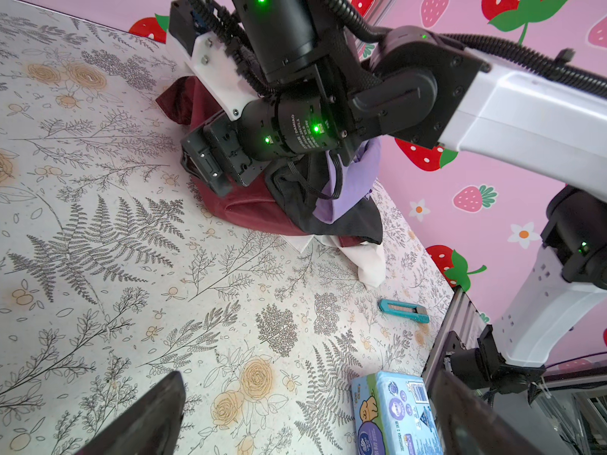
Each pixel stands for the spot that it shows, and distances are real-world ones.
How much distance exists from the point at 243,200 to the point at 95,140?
181 millimetres

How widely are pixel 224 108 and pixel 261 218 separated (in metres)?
0.144

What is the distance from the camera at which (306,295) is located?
1.216ft

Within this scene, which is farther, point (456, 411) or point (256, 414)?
point (256, 414)

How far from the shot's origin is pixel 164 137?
14.55 inches

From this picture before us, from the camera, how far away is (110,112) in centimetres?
34.1

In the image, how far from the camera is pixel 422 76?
156mm

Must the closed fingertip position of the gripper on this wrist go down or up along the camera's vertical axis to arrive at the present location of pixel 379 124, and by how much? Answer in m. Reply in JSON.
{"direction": "up", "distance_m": 0.121}

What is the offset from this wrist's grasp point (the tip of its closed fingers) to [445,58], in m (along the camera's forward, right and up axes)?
(0.063, 0.084, 0.150)

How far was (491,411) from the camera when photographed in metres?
0.063

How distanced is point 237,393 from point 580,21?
2.613 ft

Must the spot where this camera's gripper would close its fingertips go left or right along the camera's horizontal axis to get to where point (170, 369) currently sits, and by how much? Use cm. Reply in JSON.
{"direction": "left", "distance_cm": 12.6}

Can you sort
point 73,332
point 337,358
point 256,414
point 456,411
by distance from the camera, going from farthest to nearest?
point 337,358 → point 256,414 → point 73,332 → point 456,411

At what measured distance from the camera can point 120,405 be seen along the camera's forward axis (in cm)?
20.6

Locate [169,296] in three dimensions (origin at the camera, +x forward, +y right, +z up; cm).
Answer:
(26.7, -13.9, -6.8)

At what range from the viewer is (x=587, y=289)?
273 mm

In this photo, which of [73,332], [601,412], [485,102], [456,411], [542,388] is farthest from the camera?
[601,412]

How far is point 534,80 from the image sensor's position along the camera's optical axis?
0.508 ft

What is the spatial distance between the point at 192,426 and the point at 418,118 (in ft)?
0.971

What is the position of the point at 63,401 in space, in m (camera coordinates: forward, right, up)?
(0.190, -0.179, -0.121)

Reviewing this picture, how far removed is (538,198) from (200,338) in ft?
2.336

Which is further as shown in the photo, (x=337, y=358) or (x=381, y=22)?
(x=381, y=22)

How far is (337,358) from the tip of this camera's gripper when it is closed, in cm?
28.4

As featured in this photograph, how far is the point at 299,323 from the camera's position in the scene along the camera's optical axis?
1.114 ft

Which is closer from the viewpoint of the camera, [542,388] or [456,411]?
[456,411]

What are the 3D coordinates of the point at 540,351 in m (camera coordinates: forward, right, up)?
(0.351, 0.346, -0.169)

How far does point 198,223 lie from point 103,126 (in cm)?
15.7
